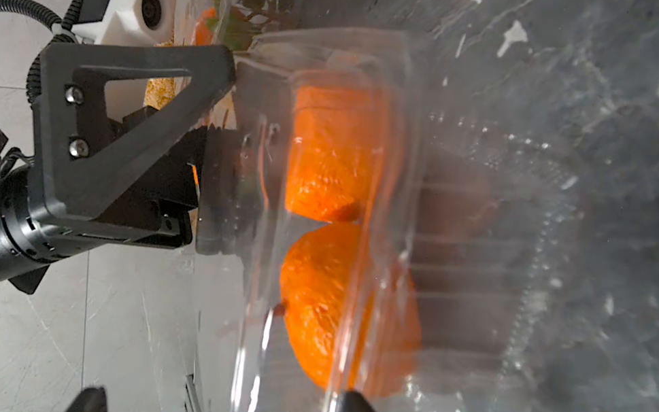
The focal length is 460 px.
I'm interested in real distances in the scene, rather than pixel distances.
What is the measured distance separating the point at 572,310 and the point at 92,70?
17.2cm

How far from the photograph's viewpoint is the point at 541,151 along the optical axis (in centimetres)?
14.4

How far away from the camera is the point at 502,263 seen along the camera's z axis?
0.517 ft

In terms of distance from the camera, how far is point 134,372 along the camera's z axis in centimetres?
72.6

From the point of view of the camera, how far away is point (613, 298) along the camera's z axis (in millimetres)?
129

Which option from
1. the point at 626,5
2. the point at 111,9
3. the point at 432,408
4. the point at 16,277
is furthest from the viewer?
the point at 16,277

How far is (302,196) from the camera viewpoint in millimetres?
189

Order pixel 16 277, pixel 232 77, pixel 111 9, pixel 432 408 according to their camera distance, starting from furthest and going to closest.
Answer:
pixel 16 277 > pixel 111 9 > pixel 432 408 > pixel 232 77

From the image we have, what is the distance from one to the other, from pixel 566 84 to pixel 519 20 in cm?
2.5

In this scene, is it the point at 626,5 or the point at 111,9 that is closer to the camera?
the point at 626,5

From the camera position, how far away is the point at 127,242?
0.213 metres

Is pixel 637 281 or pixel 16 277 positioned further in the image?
pixel 16 277

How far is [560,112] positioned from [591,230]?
1.17 inches

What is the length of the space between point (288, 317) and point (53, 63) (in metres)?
0.130

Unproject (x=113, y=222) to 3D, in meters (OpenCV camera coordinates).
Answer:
(-0.092, 0.007, 0.181)

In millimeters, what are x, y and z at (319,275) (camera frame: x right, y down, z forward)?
(-5, 22, 168)

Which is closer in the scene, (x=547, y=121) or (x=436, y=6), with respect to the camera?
(x=547, y=121)

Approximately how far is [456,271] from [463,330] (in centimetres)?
1.8

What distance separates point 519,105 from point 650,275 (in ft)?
0.172

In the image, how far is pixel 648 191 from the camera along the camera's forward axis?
0.120m

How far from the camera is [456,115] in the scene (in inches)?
6.85

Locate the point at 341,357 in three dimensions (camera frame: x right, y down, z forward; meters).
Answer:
(0.002, 0.046, 0.163)

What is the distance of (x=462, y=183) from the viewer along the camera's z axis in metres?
0.172
